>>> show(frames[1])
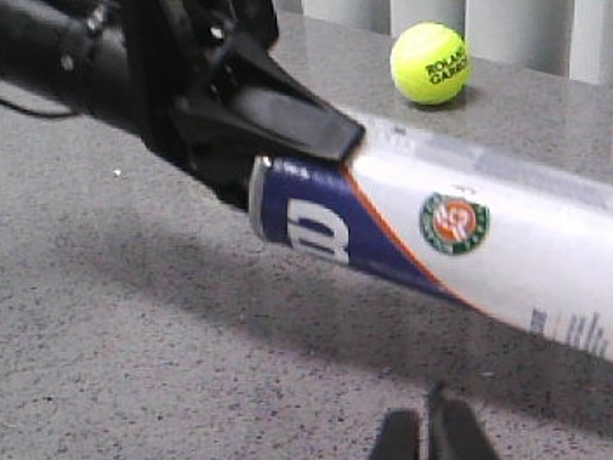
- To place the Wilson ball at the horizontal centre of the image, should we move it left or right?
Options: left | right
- left
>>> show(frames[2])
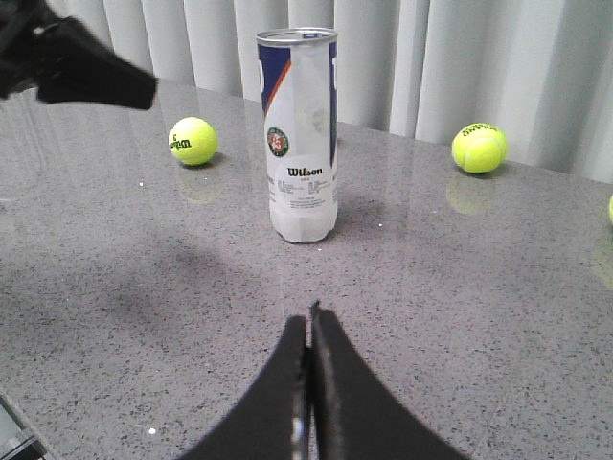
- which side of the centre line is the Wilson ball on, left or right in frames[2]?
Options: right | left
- left
